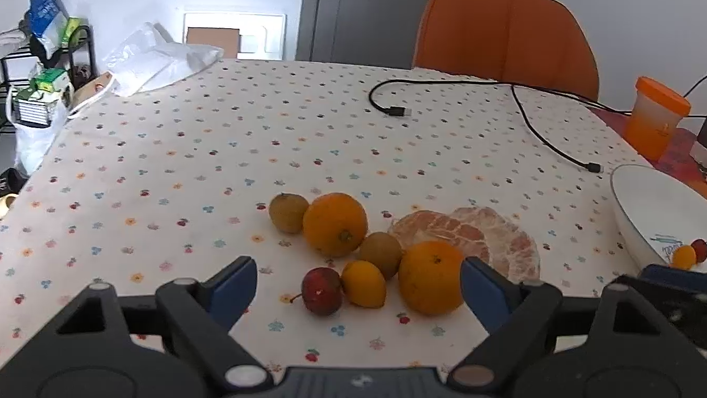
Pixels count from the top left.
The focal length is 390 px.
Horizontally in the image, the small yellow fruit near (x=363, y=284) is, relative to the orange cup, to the left.
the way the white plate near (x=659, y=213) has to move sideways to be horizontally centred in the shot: left.
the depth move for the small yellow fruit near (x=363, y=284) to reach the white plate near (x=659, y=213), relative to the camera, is farther
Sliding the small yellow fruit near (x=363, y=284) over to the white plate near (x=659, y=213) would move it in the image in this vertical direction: up.
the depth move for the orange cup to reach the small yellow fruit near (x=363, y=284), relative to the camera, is closer
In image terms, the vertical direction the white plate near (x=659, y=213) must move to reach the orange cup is up.
